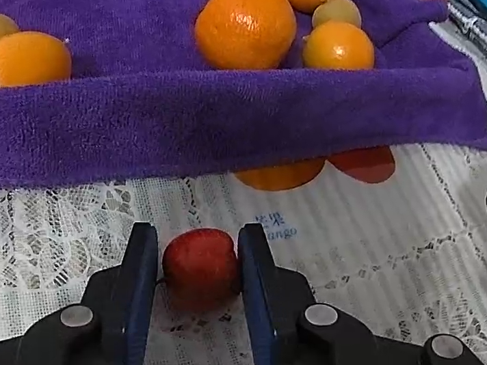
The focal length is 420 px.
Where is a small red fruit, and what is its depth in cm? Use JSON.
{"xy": [200, 260], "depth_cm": 11.2}
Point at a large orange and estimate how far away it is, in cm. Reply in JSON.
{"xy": [245, 24], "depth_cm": 15.8}
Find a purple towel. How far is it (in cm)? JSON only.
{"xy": [94, 127], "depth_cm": 12.4}
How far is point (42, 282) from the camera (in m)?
0.12
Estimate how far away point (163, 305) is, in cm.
11.8
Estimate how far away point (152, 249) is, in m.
0.11
